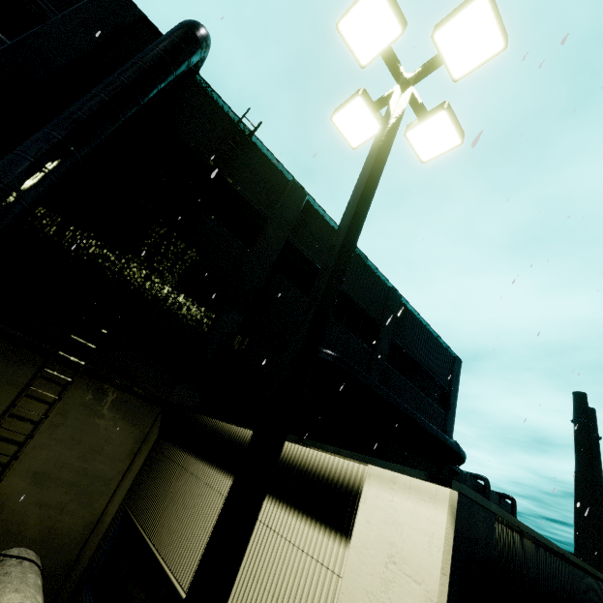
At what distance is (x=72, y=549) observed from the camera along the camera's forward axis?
23.4 ft

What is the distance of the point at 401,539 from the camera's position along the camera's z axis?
2849 mm

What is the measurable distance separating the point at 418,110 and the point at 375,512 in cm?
542

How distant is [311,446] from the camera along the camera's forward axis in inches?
164

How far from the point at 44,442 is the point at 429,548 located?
8.40 m

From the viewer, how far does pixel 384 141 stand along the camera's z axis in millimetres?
3772

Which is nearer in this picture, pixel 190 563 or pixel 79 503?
pixel 190 563

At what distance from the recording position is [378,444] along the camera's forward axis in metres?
14.8

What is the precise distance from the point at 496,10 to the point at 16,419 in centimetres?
1100

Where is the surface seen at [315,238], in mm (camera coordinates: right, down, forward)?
(621, -2851, 14024)

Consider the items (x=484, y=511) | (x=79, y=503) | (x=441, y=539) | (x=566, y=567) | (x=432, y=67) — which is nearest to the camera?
(x=441, y=539)

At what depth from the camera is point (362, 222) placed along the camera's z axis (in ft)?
10.6

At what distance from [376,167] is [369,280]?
12947 millimetres

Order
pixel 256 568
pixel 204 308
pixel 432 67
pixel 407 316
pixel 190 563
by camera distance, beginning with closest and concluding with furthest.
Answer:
pixel 256 568 → pixel 432 67 → pixel 190 563 → pixel 204 308 → pixel 407 316

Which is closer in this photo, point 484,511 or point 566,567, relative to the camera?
point 484,511

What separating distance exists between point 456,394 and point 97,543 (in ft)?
65.0

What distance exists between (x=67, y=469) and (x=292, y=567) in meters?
6.61

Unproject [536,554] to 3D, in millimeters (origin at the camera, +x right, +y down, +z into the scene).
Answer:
(3372, 3617, 4425)

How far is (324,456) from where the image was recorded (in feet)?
13.9

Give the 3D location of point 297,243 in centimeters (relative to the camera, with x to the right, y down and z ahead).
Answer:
(-16, -249, 1328)

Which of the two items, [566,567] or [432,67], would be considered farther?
[566,567]

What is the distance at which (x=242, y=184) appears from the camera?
467 inches

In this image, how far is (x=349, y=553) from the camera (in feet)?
10.1
